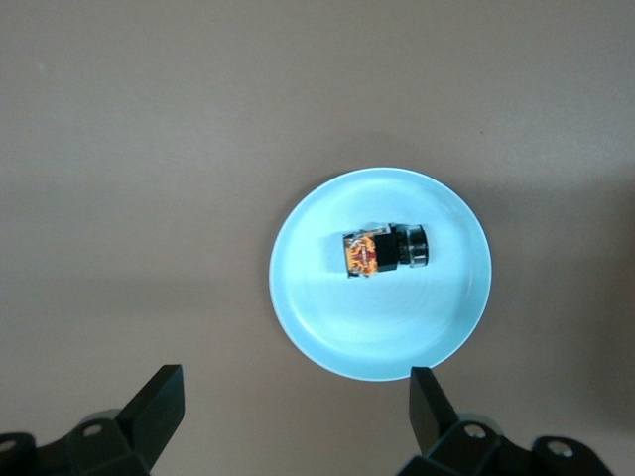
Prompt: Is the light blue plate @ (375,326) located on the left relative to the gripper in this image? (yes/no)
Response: No.

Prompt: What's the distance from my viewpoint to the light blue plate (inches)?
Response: 13.6 inches.

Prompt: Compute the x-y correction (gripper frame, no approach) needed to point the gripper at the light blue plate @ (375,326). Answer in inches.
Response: Right by 2.3 inches, down by 1.2 inches.

